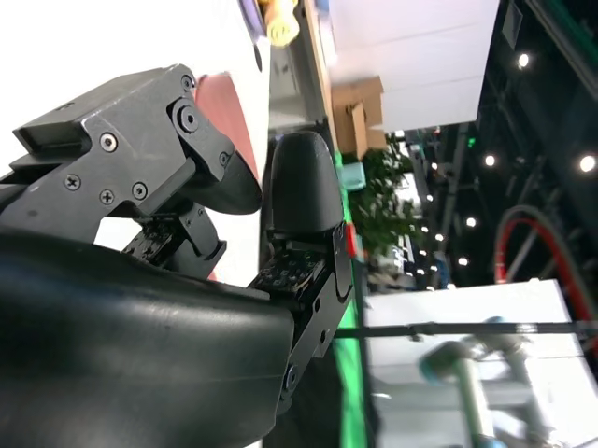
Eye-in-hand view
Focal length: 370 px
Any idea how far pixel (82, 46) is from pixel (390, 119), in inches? 92.6in
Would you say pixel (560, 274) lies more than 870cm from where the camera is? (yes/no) no
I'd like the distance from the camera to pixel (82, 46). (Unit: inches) 10.3in
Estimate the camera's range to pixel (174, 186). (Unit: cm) 9.1cm
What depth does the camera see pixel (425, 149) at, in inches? 189.0in
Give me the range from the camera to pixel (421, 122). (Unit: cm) 245.7cm
